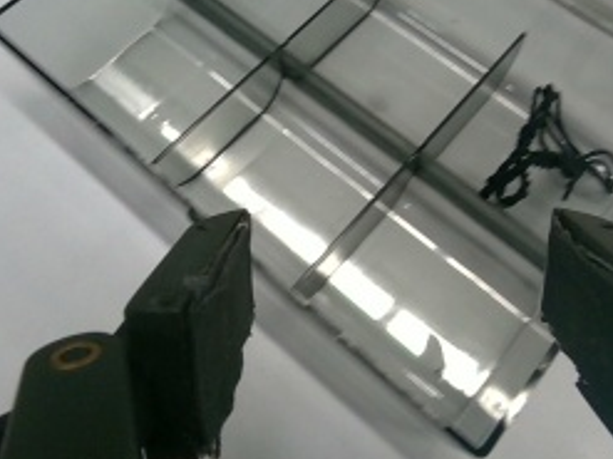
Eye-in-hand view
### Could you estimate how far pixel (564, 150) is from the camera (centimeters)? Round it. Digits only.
18

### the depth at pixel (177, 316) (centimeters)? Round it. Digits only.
7

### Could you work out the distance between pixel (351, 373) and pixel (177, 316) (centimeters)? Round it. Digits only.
11

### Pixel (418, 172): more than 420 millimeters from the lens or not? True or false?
False

